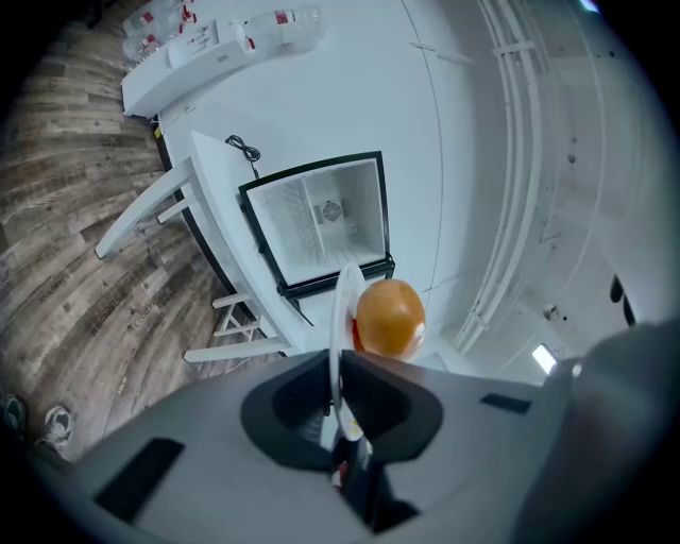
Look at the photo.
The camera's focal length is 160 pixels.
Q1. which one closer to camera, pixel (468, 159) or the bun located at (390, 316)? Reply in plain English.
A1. The nearer one is the bun located at (390, 316).

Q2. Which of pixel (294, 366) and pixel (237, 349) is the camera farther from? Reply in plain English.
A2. I think pixel (237, 349).

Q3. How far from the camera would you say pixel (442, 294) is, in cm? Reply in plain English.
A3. Approximately 200.7 cm.

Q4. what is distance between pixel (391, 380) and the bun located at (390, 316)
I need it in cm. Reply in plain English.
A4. Approximately 7.6 cm.

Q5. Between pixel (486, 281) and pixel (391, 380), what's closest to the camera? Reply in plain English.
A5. Pixel (391, 380) is closest.

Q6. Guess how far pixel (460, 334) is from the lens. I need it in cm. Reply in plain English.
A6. Maybe 220.0 cm.

